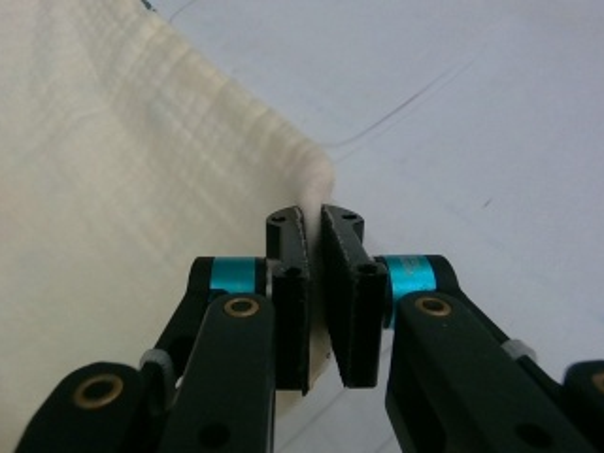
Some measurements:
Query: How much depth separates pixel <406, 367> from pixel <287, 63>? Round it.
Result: 0.15 m
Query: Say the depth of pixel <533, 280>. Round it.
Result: 0.16 m
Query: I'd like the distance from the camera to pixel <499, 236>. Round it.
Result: 0.17 m
